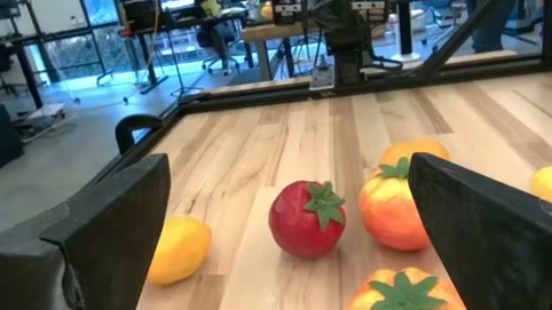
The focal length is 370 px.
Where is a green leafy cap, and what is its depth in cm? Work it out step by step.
Location: (324, 203)
Opposite edges: (324, 183), (324, 229)
Size in pixels = 229 − 183 = 46 px
Physical size ≈ 4.1 cm
Depth = focal length × physical size ÷ size in pixels = 370 × 4.1 ÷ 46 = 33.0 cm
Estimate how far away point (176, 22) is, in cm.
395.1
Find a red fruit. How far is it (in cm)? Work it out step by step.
Location: (306, 220)
Opposite edges: (268, 220), (345, 220)
Size in pixels = 345 − 268 = 77 px
Physical size ≈ 6.7 cm
Depth = focal length × physical size ÷ size in pixels = 370 × 6.7 ÷ 77 = 32.2 cm
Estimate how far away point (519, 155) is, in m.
0.431
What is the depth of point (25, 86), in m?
4.263
